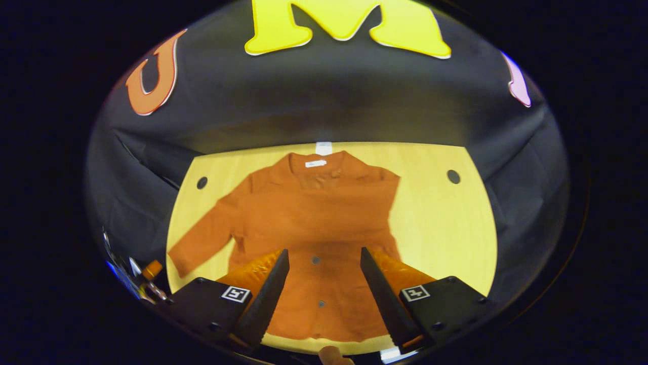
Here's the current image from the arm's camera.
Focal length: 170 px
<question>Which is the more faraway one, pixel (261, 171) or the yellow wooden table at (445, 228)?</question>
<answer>pixel (261, 171)</answer>
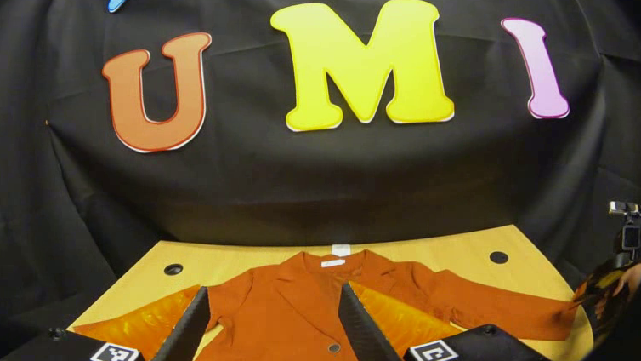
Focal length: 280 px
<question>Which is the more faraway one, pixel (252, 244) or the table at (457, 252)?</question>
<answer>pixel (252, 244)</answer>
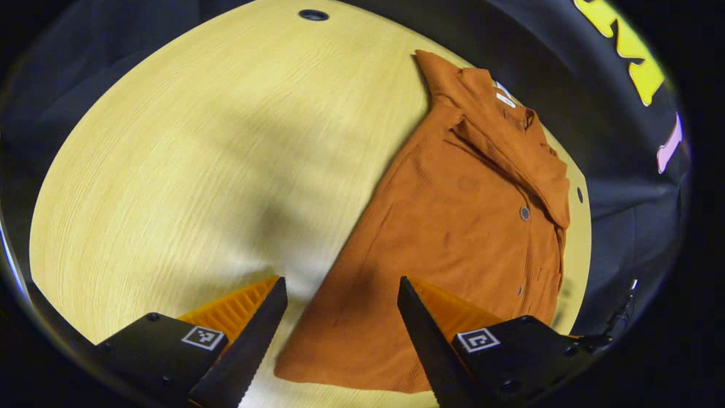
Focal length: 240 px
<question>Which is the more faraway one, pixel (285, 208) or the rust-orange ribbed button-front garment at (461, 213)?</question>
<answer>rust-orange ribbed button-front garment at (461, 213)</answer>
